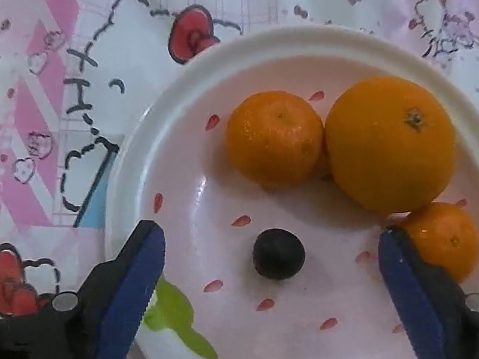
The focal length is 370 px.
**Question:** If a waterline drawn on the image rose steadily from its bottom edge, which of the orange fruit at column 389, row 135 or the small dark fruit at column 279, row 253 would it reach last?
**Answer:** The orange fruit.

**Question:** If a sorter got both items wrong, which would it have put in the 'small' bin: the small dark fruit at column 279, row 253 or the orange fruit at column 389, row 135?
**Answer:** The orange fruit.

**Question:** Should the robot plan a narrower path for the small dark fruit at column 279, row 253 than for the orange fruit at column 389, row 135?
**Answer:** Yes.

**Question:** If you rotated the image a half turn, which side of the small dark fruit at column 279, row 253 would the orange fruit at column 389, row 135 be on, right or left?
**Answer:** Left.

**Question:** If this photo were rotated 90 degrees counterclockwise, would the orange fruit at column 389, row 135 be above or below the small dark fruit at column 279, row 253?
**Answer:** Above.

